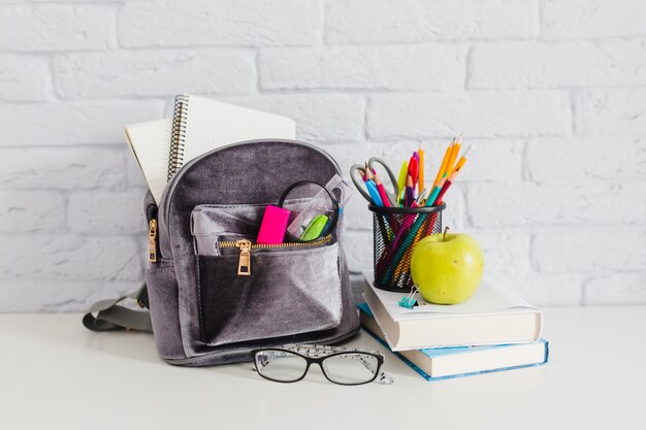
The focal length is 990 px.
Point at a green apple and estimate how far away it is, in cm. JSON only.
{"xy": [447, 267], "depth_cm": 107.3}
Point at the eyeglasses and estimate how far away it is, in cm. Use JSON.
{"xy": [325, 359], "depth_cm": 104.3}
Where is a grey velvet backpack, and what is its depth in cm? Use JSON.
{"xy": [214, 280], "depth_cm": 104.9}
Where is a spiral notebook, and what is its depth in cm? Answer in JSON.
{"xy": [198, 134], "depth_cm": 114.2}
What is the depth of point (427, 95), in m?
1.266
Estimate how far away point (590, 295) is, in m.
1.309
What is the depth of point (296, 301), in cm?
106.2
